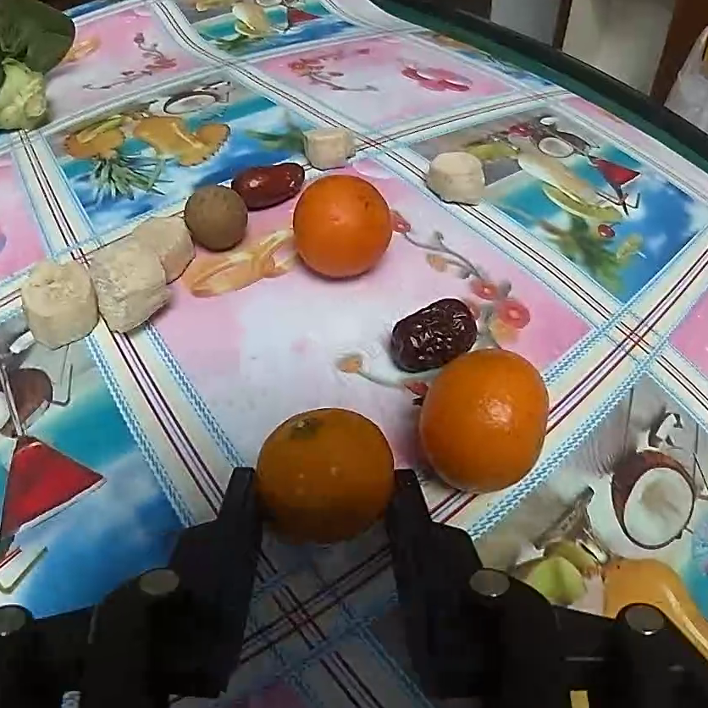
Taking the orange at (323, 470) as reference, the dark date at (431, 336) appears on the right side in the photo.
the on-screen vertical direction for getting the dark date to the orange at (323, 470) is down
